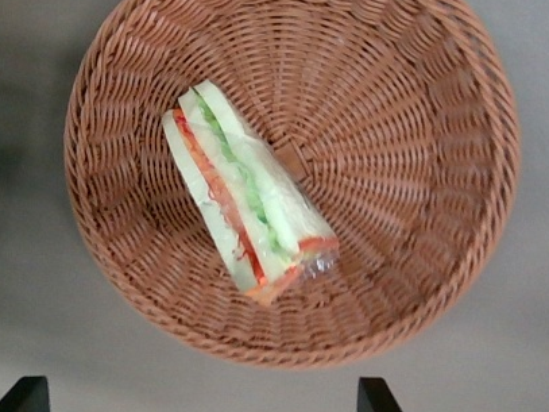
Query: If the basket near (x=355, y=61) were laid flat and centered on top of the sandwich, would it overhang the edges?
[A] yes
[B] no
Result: [A] yes
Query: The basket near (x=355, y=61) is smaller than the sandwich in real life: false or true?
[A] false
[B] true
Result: [A] false
